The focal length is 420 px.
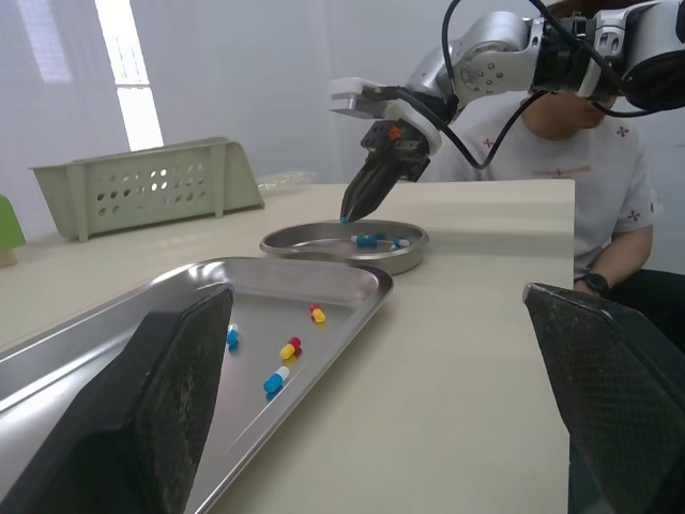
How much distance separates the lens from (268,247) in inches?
16.97

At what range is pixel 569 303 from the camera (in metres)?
0.084

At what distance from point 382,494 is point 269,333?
16.0 centimetres

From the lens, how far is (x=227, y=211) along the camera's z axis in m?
0.723

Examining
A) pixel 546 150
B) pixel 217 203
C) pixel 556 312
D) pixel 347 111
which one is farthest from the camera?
pixel 546 150

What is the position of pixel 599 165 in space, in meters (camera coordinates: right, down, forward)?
(0.529, -0.195, 0.889)

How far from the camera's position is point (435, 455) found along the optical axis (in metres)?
0.184

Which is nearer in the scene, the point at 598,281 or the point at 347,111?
the point at 347,111

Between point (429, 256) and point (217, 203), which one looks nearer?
point (429, 256)

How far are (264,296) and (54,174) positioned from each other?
47.3 centimetres

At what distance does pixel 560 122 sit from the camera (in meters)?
0.865

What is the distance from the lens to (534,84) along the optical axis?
36.7cm

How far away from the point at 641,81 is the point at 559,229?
0.164 metres

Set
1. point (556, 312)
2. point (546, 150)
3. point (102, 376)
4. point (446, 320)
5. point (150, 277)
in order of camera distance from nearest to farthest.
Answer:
point (102, 376)
point (556, 312)
point (446, 320)
point (150, 277)
point (546, 150)

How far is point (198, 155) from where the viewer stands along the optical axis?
0.669 meters

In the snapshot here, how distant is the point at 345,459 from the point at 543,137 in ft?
2.908

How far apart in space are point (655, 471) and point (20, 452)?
274mm

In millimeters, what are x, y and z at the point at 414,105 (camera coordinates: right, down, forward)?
(59, -136, 377)

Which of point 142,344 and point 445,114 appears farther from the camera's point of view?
point 445,114

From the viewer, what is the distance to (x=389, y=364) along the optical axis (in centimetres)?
25.2

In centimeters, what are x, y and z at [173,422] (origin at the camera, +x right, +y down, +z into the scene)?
(-2.8, 2.6, 6.6)

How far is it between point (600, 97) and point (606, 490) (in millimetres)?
377

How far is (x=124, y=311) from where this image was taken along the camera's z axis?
0.337 metres
